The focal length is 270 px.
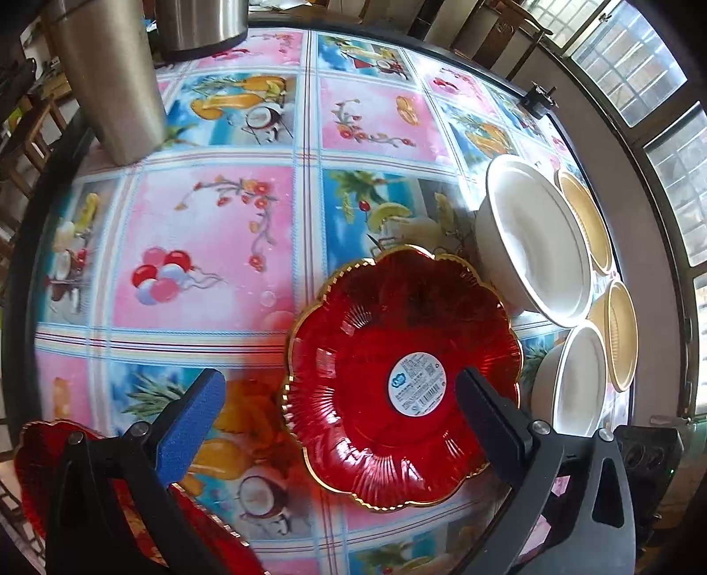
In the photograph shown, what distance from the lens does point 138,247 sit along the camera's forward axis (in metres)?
0.151

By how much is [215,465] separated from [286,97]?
0.309 meters

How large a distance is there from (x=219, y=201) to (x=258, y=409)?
0.464 feet

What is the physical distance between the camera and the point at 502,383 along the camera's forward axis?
0.534 feet

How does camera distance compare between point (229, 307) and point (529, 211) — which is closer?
point (229, 307)

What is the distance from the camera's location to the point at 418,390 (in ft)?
0.559

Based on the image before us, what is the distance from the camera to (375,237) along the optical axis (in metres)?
0.192

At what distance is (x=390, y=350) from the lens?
0.172 m

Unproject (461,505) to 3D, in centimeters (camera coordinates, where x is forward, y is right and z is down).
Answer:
(15.2, 9.9, 17.5)

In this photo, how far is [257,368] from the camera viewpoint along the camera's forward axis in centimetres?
15.3

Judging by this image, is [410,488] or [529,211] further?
[529,211]

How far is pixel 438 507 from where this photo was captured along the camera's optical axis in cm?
14.9

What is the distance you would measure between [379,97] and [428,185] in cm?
12.8

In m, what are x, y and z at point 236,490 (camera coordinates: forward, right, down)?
(0.128, -0.065, 0.126)

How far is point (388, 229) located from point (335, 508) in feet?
0.661

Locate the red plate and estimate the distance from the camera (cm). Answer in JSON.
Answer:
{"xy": [398, 376], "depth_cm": 16.9}

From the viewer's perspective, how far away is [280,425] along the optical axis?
0.147m

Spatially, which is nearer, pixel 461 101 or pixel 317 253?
pixel 317 253
